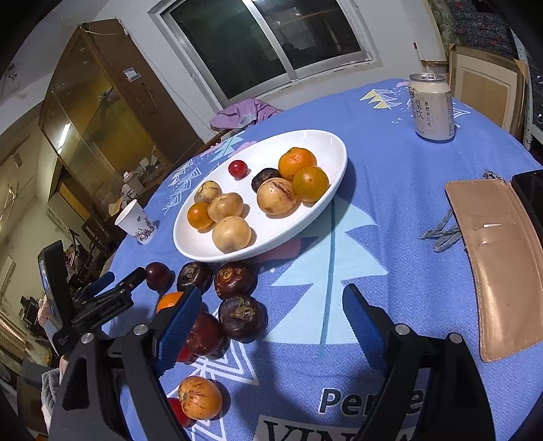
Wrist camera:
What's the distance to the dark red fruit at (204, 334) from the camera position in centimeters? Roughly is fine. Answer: 15 cm or so.
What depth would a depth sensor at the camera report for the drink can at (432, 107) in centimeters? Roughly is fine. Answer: 17 cm, roughly.
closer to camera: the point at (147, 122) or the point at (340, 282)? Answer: Looks like the point at (340, 282).
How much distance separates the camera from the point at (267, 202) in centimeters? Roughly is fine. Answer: Maybe 22 cm.
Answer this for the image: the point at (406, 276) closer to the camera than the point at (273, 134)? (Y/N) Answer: Y.
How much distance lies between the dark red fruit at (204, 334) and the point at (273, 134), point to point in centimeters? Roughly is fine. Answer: Approximately 43 cm.
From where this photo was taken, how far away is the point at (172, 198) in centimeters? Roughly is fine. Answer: 50 cm or so.
